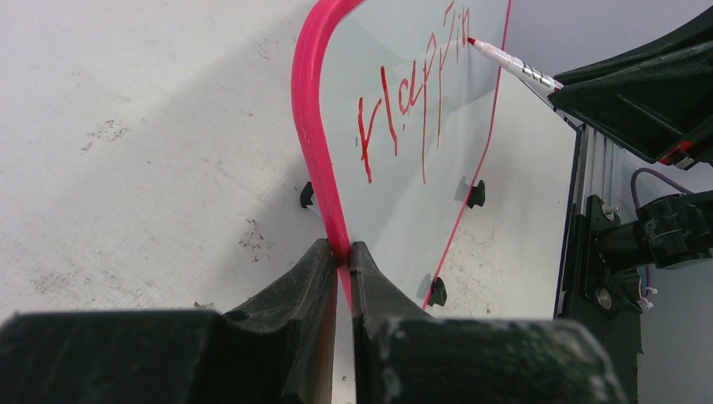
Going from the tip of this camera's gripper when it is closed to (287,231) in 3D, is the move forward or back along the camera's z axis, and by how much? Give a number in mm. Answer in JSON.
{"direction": "forward", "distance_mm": 172}

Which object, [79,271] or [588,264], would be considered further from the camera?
[588,264]

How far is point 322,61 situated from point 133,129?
0.256m

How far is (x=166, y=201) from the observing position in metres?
0.282

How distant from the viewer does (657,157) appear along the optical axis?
0.800ft

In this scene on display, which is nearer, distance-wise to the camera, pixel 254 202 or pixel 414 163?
pixel 414 163

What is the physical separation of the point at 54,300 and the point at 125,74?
18.8 centimetres

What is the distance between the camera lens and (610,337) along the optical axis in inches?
18.70

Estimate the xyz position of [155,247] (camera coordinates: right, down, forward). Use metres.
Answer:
(-0.147, 0.030, 0.267)

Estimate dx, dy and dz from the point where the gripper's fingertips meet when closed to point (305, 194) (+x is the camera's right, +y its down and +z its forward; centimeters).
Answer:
(-4.0, -2.9, 19.1)

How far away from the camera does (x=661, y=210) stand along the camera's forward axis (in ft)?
1.478

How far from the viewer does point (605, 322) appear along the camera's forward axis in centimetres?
48.1

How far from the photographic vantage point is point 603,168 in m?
0.652

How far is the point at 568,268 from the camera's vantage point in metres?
0.495

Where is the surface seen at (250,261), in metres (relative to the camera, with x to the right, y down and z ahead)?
(-0.085, 0.044, 0.296)

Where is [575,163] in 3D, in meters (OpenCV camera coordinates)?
(0.378, -0.073, 0.617)

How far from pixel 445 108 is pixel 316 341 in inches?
7.42

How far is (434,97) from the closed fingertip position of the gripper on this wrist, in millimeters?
107

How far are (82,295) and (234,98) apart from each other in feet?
0.669

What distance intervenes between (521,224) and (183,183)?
0.412 metres

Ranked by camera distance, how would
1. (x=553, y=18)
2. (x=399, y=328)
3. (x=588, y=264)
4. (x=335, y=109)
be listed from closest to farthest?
(x=399, y=328)
(x=335, y=109)
(x=588, y=264)
(x=553, y=18)

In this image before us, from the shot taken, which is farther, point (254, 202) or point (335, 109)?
point (254, 202)

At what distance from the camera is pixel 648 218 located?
18.19 inches

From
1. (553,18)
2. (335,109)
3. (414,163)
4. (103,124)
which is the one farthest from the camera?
(553,18)

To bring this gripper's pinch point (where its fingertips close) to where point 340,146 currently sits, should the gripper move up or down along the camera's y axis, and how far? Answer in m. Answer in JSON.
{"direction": "up", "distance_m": 0.037}

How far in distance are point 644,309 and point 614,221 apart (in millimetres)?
136

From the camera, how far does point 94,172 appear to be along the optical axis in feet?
0.874
